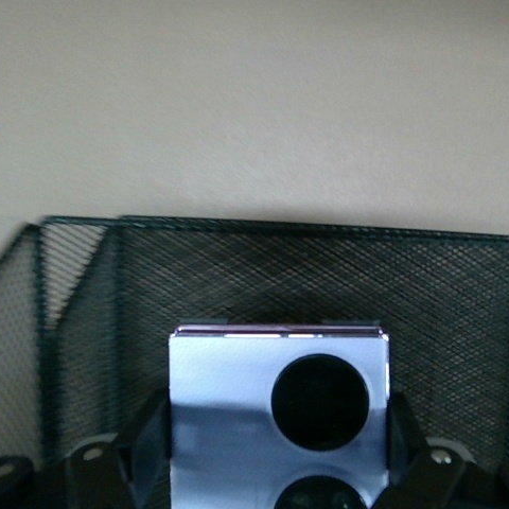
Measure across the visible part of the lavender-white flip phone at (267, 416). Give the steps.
True size ≈ 7.1 cm
Edge pixels: (172, 416), (385, 416)
Apparent size = 385 - 172 = 213 px
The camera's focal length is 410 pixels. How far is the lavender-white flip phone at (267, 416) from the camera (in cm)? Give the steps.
Depth = focal length * true size / apparent size = 410 * 7.1 / 213 = 13.7 cm
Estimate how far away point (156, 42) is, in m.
0.226
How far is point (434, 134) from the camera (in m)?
0.236
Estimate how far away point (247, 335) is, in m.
0.136
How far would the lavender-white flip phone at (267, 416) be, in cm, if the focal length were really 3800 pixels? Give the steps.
Depth = focal length * true size / apparent size = 3800 * 7.1 / 213 = 126.7 cm
